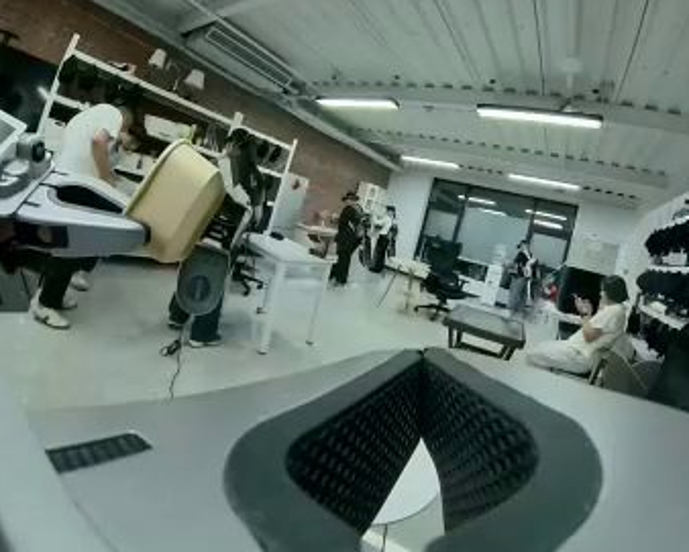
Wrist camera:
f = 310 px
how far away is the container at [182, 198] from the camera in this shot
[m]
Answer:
I'd say 0.27 m.
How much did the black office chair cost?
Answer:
I can't tell its price from the photo.
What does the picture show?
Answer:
It shows a room with several people, shelves, tables and an office chair, seen past the dark jaws of a gripper.
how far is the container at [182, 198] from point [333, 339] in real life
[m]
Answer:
About 3.13 m apart.
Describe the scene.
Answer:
A wide, tilted view shows a bright workshop-like room with a brick wall, a ribbed ceiling and long ceiling lights. Several people are standing around the room, and one person in light clothes sits on the right near a low dark table. Dark gripper jaws with a textured inner surface fill the foreground, and a robot arm-like device with a yellowish part is on the left.
